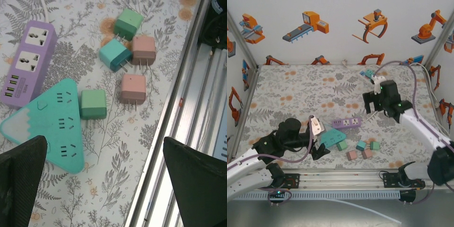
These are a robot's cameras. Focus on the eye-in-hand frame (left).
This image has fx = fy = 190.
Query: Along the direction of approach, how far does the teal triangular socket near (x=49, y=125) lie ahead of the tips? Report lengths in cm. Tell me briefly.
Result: Something like 8.9 cm.
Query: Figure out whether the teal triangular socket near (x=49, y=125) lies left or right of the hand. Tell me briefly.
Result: Left, judging by the image.
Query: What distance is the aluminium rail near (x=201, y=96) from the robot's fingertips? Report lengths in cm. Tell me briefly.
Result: About 27.1 cm.
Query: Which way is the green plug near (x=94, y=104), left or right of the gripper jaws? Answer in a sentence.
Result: I'd say left.
